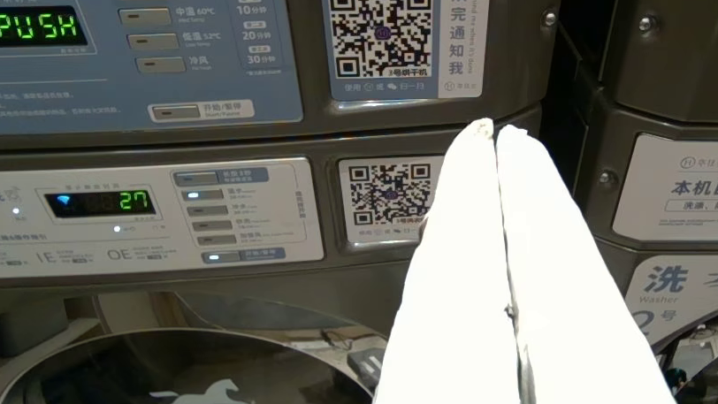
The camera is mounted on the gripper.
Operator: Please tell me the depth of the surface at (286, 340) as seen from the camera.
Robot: 584 millimeters
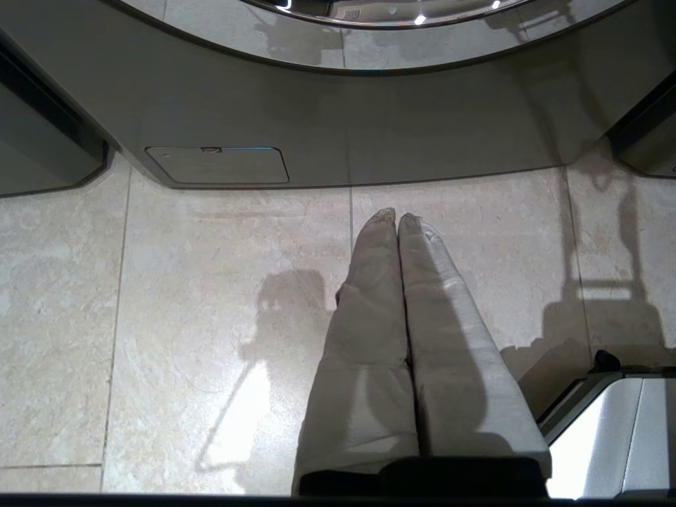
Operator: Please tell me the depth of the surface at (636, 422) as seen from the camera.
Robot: 375 millimeters
